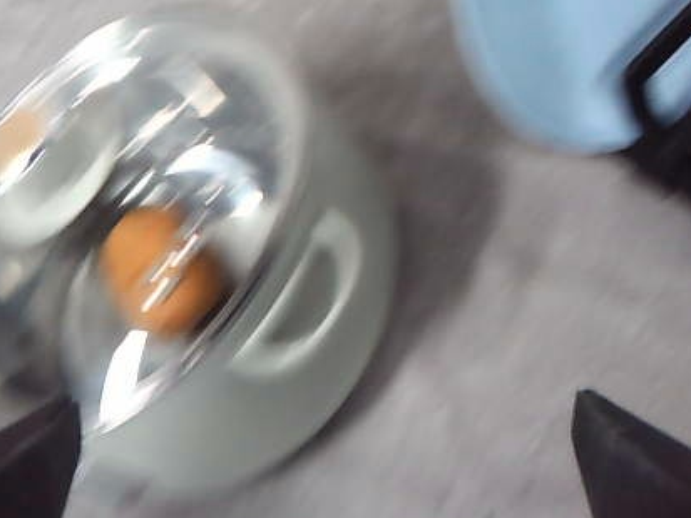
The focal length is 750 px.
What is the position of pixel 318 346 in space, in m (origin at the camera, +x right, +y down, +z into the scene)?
(-0.011, 0.037, 0.319)

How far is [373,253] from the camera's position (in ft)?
1.256

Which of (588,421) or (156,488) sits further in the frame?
(156,488)

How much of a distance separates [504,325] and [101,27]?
506 mm

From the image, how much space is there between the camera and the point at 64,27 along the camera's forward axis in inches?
29.03

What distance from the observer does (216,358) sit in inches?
12.73

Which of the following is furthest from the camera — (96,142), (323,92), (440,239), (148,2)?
(148,2)

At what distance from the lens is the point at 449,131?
1.588ft

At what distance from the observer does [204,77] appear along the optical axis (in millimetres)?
430

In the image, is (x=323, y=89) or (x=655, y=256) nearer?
(x=655, y=256)

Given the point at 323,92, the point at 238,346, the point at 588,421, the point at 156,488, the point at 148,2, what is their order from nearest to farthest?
the point at 588,421, the point at 238,346, the point at 156,488, the point at 323,92, the point at 148,2

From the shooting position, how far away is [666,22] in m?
0.389

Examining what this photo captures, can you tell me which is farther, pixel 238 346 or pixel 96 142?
pixel 96 142

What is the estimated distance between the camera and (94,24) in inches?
28.26

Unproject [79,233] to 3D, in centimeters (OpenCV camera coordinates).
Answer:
(-17.0, -1.7, 48.1)

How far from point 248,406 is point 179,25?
8.51 inches

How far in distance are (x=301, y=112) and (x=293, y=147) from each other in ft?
0.063

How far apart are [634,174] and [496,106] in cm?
10.0

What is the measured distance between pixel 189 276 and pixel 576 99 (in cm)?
22.2

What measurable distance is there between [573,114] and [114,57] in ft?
0.859

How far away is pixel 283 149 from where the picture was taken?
1.159 ft

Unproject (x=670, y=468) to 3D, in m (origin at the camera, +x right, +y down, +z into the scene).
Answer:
(0.041, 0.027, 0.098)

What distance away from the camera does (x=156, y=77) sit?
1.450ft
